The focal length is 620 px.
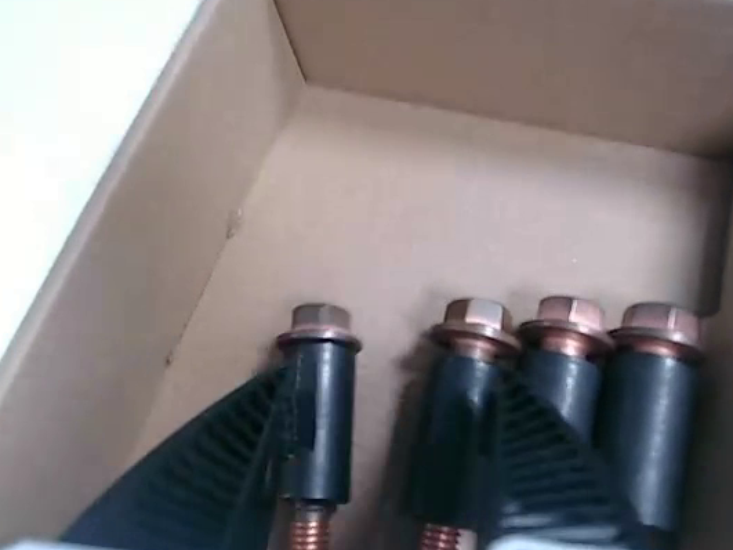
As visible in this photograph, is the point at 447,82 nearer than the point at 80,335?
No

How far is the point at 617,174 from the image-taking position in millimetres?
183

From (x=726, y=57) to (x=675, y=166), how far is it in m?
0.037

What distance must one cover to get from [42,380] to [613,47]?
15.8cm

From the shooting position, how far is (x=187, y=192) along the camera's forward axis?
6.72 inches

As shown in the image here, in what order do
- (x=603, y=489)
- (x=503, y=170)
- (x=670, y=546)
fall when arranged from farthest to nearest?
(x=503, y=170) > (x=670, y=546) > (x=603, y=489)

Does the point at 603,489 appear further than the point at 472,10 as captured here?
No

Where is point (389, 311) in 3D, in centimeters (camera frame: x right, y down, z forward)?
(0.7, 1.0, 17.5)

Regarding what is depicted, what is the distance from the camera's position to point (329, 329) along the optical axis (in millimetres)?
150

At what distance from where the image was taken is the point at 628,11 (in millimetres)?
150

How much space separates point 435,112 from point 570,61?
4.6cm

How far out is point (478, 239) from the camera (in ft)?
0.593

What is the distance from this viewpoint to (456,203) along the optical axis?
187 millimetres

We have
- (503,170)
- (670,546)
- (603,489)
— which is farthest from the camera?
(503,170)

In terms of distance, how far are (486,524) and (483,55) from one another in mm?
133

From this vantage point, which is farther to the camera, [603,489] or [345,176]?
[345,176]

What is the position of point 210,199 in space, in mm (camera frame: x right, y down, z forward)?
(-46, -22, 182)

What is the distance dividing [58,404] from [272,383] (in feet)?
0.179

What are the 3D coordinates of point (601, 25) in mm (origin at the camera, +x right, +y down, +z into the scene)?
(58, -61, 156)

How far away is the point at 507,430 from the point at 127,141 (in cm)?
11.0

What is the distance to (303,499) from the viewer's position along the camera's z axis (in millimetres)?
135

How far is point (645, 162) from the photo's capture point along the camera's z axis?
0.184m

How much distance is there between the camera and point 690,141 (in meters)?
0.178
